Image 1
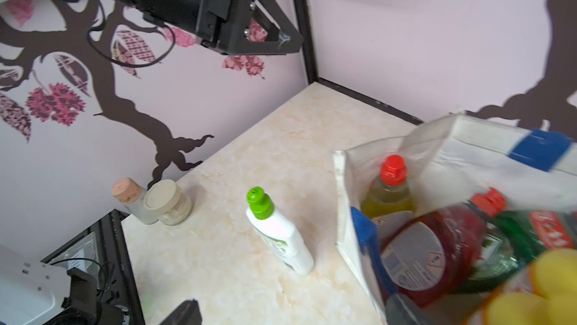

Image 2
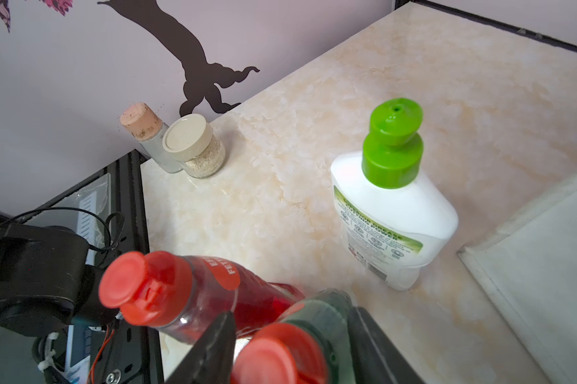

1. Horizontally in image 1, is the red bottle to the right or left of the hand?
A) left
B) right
B
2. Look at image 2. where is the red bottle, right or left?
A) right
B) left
B
